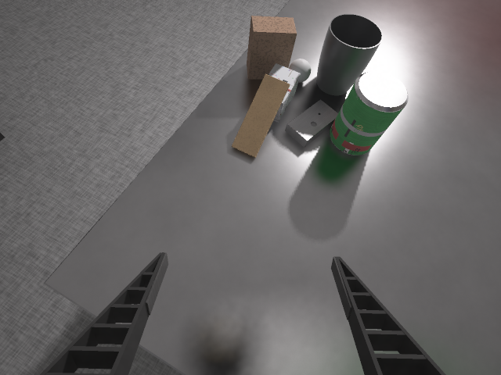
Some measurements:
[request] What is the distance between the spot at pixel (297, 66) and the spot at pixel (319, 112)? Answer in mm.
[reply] 93
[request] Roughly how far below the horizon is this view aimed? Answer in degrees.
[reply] 62
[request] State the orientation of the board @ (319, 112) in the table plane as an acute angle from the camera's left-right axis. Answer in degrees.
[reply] 43
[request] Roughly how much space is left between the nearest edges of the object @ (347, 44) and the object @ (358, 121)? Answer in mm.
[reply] 48
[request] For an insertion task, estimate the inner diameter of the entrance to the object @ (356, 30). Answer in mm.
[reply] 81
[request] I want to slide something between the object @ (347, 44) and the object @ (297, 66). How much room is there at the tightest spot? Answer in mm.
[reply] 12
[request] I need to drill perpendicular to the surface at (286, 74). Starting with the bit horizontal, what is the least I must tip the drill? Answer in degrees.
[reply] 90
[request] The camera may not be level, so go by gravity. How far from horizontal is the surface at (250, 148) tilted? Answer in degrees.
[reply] 30
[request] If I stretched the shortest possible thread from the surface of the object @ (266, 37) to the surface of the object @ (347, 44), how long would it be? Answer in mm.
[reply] 48
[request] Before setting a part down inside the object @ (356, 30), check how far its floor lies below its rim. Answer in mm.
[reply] 97
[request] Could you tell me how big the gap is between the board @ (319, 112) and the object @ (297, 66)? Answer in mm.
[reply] 51
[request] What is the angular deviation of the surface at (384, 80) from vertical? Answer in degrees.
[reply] 90
